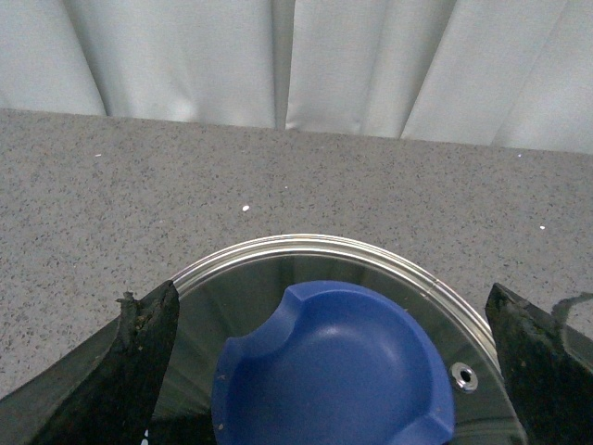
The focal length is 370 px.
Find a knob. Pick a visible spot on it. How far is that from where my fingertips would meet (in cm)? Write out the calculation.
Where the fingertips would meet: pixel (333, 295), depth ≈ 10.2 cm
Knob: pixel (334, 362), depth ≈ 10.0 cm
Forward = object depth - fingertip depth = 10.0 - 10.2 = -0.2 cm
Right of the fingertips ≈ 0.0 cm
Down from the fingertips ≈ 1.8 cm
Distance = √(forward² + right² + down²) = √((-0.2)² + 0.0² + 1.8²) = 1.8 cm
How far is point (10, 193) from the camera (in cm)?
31.3
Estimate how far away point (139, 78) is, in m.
0.369
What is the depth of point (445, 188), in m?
0.346
